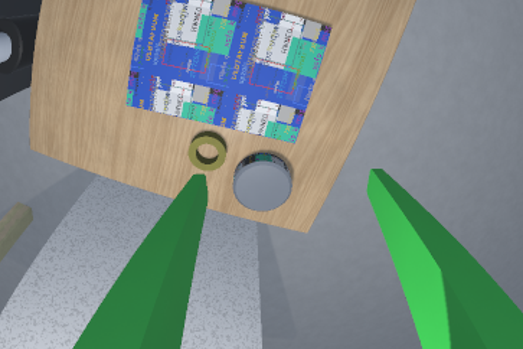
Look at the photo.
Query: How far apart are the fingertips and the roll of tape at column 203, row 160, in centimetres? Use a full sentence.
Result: The roll of tape lies roughly 29.6 cm from the fingertips.
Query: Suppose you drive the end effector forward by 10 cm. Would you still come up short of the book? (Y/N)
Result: Y
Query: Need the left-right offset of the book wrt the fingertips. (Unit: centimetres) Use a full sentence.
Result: The left/right displacement of the book relative to the tool tip is 6.4 cm to the left.
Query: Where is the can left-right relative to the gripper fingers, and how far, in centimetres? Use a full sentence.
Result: I need to move sideways to line up with the can, and the move is 1.5 cm to the left.
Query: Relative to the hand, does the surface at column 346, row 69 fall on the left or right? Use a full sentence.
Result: To bring the tool in line with the surface at column 346, row 69, nudge it right.
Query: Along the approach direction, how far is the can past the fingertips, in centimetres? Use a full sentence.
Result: Looking down the gripper's axis, the fingertips are behind the can by 22.8 cm.
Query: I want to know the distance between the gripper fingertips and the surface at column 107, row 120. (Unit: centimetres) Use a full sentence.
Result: Measured from the fingertips, the surface at column 107, row 120 is 35.9 cm away.
